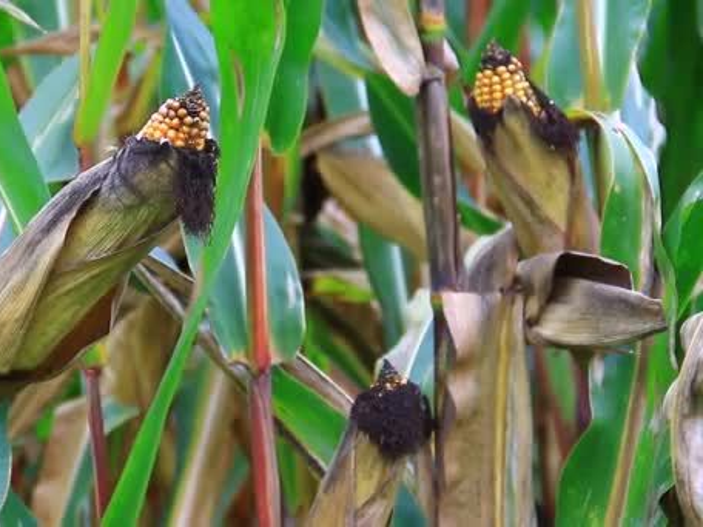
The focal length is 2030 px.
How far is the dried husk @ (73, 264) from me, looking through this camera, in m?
1.244 m
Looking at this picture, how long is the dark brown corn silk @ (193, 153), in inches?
3.4 in
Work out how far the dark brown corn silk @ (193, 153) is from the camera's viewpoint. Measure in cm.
121.2 cm
